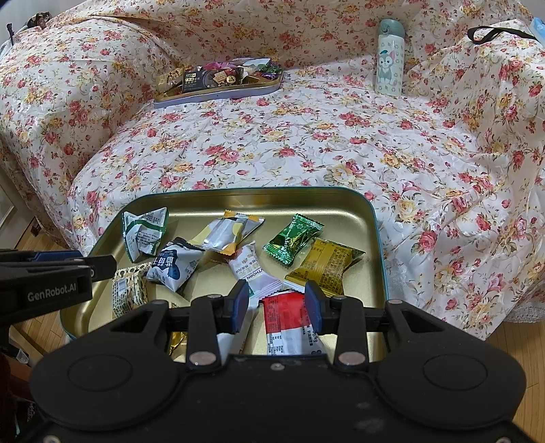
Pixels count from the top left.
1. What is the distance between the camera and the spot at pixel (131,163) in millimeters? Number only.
370
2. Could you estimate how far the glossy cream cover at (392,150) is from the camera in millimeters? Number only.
340
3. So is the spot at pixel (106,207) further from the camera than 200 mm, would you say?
yes
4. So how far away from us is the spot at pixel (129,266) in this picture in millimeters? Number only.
266
